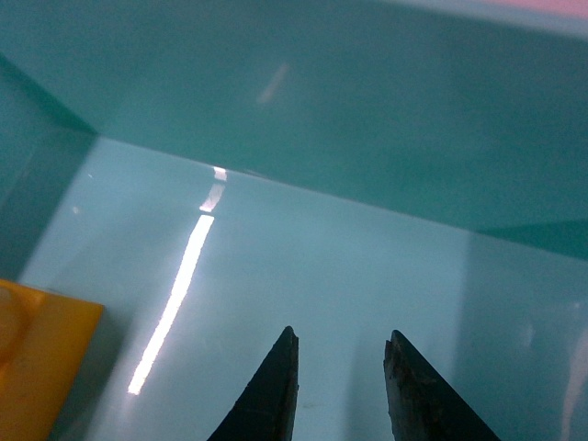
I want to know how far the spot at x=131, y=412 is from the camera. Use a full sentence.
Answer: Looking through the camera, the spot at x=131, y=412 is about 148 millimetres away.
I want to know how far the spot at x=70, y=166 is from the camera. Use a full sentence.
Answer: Looking through the camera, the spot at x=70, y=166 is about 176 millimetres away.
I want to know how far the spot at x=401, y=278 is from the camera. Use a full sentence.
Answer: Looking through the camera, the spot at x=401, y=278 is about 157 millimetres away.
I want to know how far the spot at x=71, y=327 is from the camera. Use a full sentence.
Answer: Looking through the camera, the spot at x=71, y=327 is about 138 millimetres away.
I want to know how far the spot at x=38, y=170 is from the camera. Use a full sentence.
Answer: Looking through the camera, the spot at x=38, y=170 is about 176 millimetres away.
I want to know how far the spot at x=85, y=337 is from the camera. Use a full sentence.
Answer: Looking through the camera, the spot at x=85, y=337 is about 150 millimetres away.
